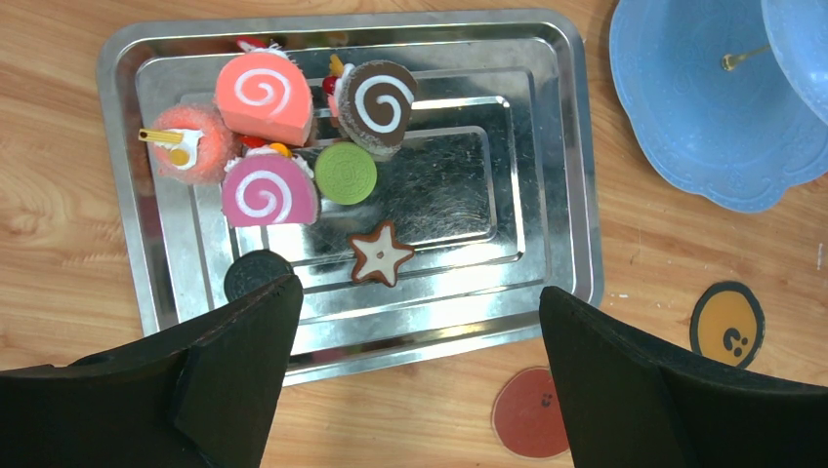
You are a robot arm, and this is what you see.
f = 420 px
Would a person facing the camera need to reach to their left to get the black disc near (260,267)?
Answer:
No
If the frame stays fixed, which way must the picture move to put the black disc near (260,267) in the centre, right or left?
Answer:
Right
Taking leftward in the camera view as positive, is the sideways position of the green disc near (346,168) minus that of the gripper positive or negative?
Answer:
Positive
